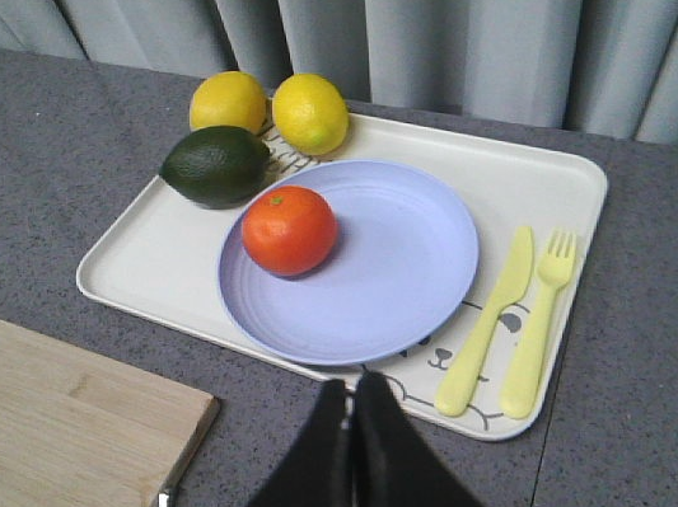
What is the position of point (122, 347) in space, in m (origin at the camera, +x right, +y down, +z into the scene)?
(-0.165, 0.072, 0.483)

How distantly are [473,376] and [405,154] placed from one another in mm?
236

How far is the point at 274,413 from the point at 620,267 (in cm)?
27.5

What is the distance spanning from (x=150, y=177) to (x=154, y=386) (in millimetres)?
242

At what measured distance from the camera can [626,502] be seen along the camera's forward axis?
1.195ft

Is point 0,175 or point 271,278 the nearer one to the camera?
point 271,278

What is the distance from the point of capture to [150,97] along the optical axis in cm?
69.0

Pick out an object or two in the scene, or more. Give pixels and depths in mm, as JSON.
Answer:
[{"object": "yellow knife", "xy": [486, 323], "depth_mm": 443}]

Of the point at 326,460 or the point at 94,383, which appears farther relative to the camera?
the point at 94,383

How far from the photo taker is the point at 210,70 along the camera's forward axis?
69.1cm

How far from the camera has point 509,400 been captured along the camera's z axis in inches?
15.83

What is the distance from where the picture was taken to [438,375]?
1.402 ft

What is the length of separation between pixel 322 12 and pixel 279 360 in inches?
13.71

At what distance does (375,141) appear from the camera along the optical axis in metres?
0.592

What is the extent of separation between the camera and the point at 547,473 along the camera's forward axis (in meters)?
0.380

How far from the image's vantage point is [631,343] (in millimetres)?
427

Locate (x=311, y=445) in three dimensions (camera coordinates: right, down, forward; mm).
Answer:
(-4, 27, 88)
